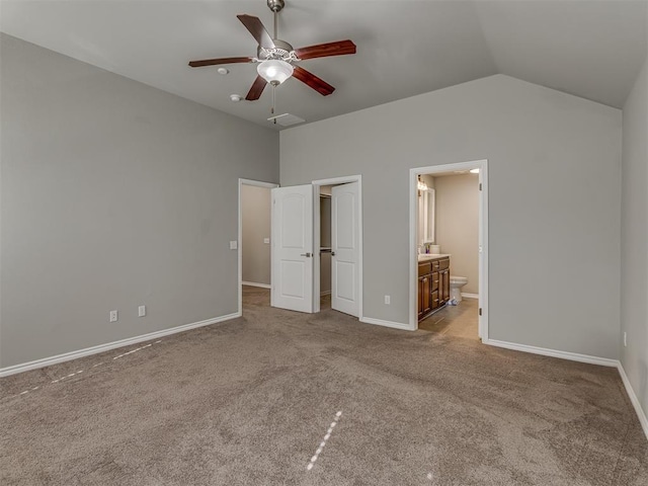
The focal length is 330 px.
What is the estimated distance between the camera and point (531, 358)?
327cm

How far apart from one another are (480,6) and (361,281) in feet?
10.8

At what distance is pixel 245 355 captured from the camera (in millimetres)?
3406

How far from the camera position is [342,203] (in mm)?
5098

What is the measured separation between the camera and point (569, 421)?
7.16ft

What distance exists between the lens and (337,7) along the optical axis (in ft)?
8.03

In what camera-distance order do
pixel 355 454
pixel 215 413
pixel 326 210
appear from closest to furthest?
pixel 355 454
pixel 215 413
pixel 326 210

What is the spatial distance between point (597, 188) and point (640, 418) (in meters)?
1.98

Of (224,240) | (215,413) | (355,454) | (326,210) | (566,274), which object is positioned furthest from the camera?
(326,210)

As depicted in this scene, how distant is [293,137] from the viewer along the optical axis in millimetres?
5480

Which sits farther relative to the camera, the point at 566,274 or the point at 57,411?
the point at 566,274

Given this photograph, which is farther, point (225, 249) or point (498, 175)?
point (225, 249)

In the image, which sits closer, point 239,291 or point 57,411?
point 57,411

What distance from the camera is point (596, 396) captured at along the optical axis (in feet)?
8.23

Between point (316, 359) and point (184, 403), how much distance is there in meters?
1.27

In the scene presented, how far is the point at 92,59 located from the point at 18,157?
47.7 inches

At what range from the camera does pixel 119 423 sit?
218 cm

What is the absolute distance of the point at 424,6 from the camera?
7.99ft

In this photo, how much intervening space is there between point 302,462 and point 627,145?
11.6 ft

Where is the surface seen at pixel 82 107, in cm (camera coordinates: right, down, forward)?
(-249, -139, 339)

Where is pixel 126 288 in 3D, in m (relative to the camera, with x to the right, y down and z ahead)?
(-2.26, 0.51, 3.75)

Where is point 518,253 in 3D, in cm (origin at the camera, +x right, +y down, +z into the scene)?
(208, 11, 351)

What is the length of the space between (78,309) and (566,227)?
499 centimetres
